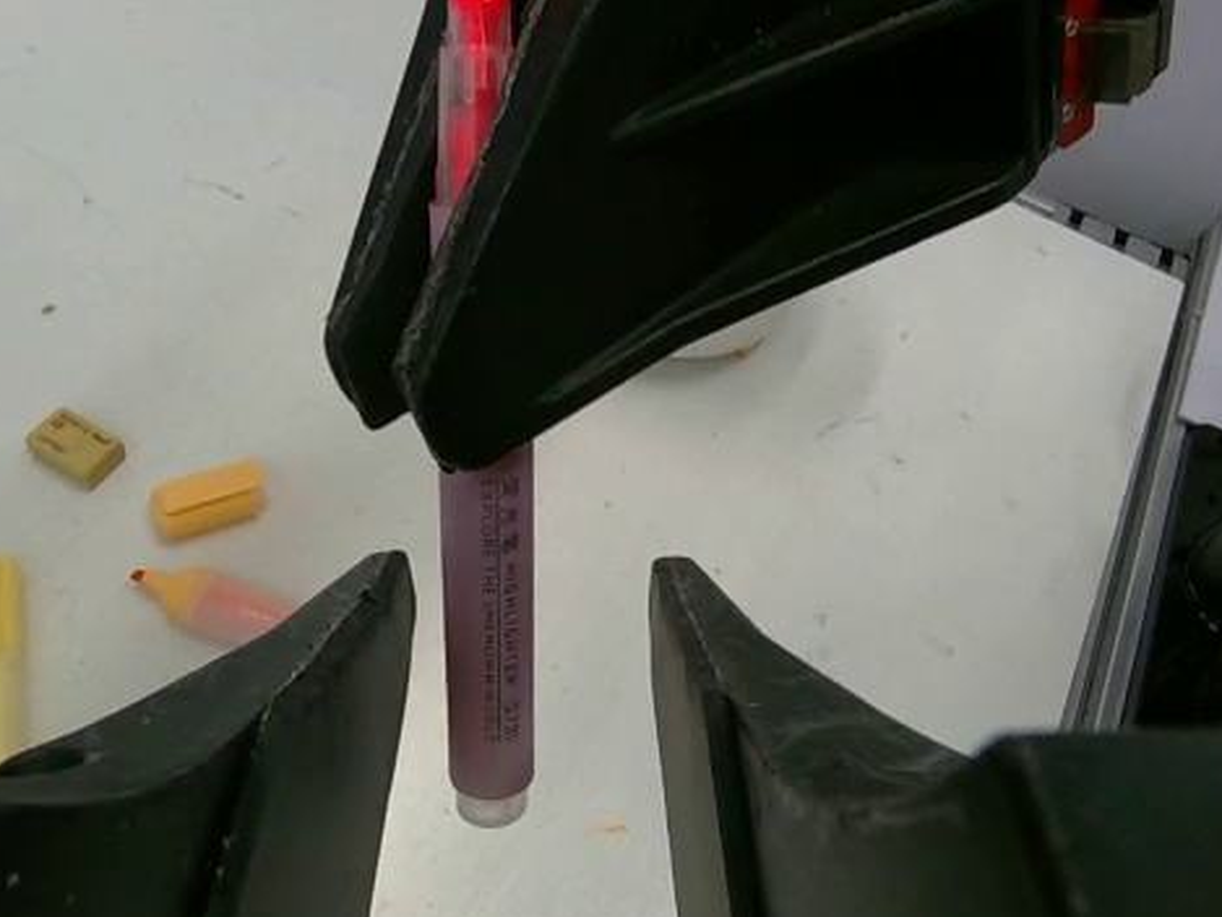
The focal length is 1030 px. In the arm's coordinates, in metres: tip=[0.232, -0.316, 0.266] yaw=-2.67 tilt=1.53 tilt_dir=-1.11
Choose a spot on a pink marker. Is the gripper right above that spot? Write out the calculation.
Pink marker: pixel (488, 537)
Spot straight below the gripper: (527, 577)
Gap right in the picture ~ -0.008 m
Gap up in the picture ~ -0.013 m (measured in the arm's xy plane; from this camera angle, the point appears above the landing spot)
Picture right, in the arm's axes = (cos(yaw), sin(yaw)) = (cos(-2.67), sin(-2.67)) = (-0.891, -0.454)
Picture up, in the arm's axes = (-sin(yaw), cos(yaw)) = (0.454, -0.891)
Move = gap right * picture right + gap up * picture up = -0.008 * (-0.891, -0.454) + (-0.013) * (0.454, -0.891) = (0.001, 0.015) m
New position = tip + move = (0.232, -0.316) + (0.001, 0.015) = (0.233, -0.301) m
Distance to move = sqrt(0.001**2 + 0.015**2) = 0.015 m
Lined up (within 0.02 m)? 0.015 < 0.02, so yes
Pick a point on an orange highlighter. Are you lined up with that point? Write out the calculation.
Orange highlighter: pixel (214, 608)
Spot straight below the gripper: (527, 577)
Gap right in the picture ~ -0.098 m
Gap up in the picture ~ 0.114 m (measured in the arm's xy plane; from this camera angle, the point appears below the landing spot)
Picture right, in the arm's axes = (cos(yaw), sin(yaw)) = (cos(-2.67), sin(-2.67)) = (-0.891, -0.454)
Picture up, in the arm's axes = (-sin(yaw), cos(yaw)) = (0.454, -0.891)
Move = gap right * picture right + gap up * picture up = -0.098 * (-0.891, -0.454) + 0.114 * (0.454, -0.891) = (0.139, -0.057) m
New position = tip + move = (0.232, -0.316) + (0.139, -0.057) = (0.371, -0.373) m
Distance to move = sqrt(0.139**2 + (-0.057)**2) = 0.150 m
Lined up (within 0.02 m)? 0.150 >= 0.02, so no
